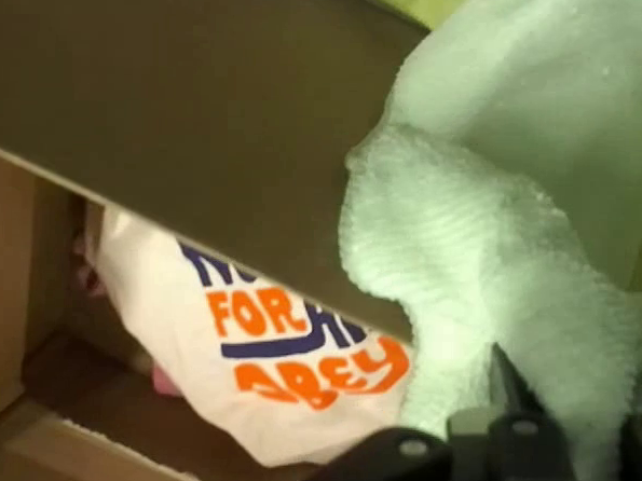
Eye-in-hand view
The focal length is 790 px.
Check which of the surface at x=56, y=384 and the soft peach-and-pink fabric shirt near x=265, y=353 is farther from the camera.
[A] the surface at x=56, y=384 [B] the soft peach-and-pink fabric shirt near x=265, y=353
A
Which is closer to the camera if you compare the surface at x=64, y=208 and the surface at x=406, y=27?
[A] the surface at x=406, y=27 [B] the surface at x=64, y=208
A
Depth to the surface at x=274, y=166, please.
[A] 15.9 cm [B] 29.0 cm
B
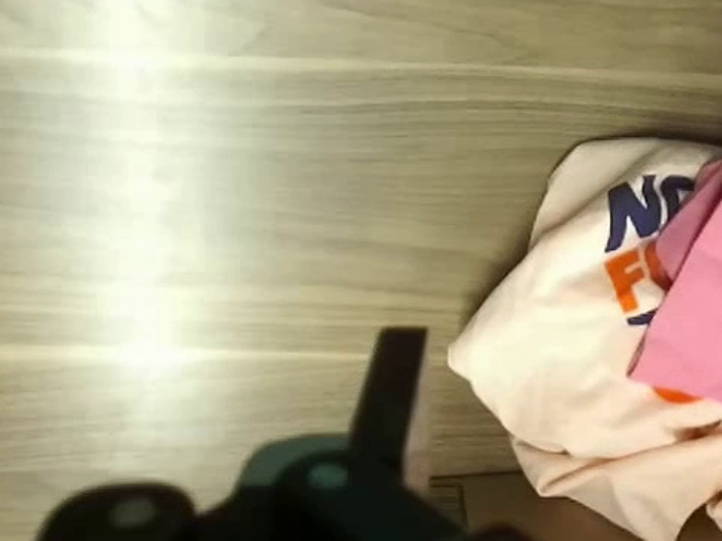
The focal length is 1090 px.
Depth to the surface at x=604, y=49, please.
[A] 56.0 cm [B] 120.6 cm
A
